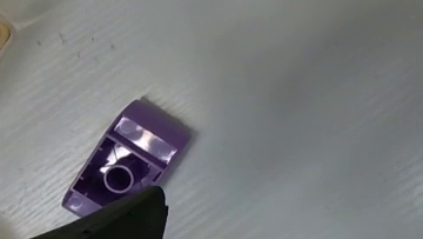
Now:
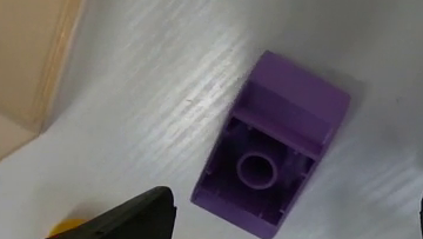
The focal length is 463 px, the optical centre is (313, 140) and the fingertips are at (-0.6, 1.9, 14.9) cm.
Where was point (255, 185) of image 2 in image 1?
[115, 190]
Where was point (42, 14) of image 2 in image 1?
out of view
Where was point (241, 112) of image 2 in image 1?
[113, 136]
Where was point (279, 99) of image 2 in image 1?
[142, 130]
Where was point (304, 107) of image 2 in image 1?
[159, 136]
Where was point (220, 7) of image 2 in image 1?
[107, 69]
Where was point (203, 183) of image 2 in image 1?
[76, 186]
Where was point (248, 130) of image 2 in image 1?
[117, 148]
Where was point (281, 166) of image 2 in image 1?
[137, 177]
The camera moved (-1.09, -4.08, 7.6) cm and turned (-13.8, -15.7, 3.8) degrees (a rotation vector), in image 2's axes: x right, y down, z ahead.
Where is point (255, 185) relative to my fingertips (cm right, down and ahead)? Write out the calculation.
In image 1: (115, 190)
Lens distortion: small
Corrected for the turn = (115, 190) rotated by (13.8, 15.7, -3.8) degrees = (253, 86)
Shift in y = 86 − 185 = -99 px
Pixels from centre = 86 − 140 = -54 px
Depth = (focal length × move down − pixels from centre × move ahead) / shift = (463 × (-4.08) − (-54) × 7.6) / (-99) = (-1889.04 − (-410.4)) / (-99) = -1478.64 / (-99) = 14.9 cm
Right of the camera = (x − centre x) × depth / focal length = (255 − 313) × 14.9 / 463 = -1.9 cm
Down from the camera = (y − centre y) × depth / focal length = (185 − 140) × 14.9 / 463 = 1.4 cm
From the fingertips = (right, down, depth) − fingertips = (-1.9, 1.4, 14.9) − (-0.6, 1.9, 14.9) = (-1.3, -0.5, 0.0) cm
Between the fingers? yes
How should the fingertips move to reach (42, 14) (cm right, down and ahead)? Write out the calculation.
In image 1: out of view, so can't triangulate
Estimated depth ≈ 16.0 cm
Right of the camera = (x − centre x) × depth / focal length = (42 − 313) × 16.0 / 463 = -9.4 cm
Down from the camera = (y − centre y) × depth / focal length = (14 − 140) × 16.0 / 463 = -4.4 cm
From the fingertips = (right, down, depth) − fingertips = (-9.4, -4.4, 16.0) − (-0.6, 1.9, 14.9) = (-8.8, -6.3, 1.1) cm
Between the fingers? no
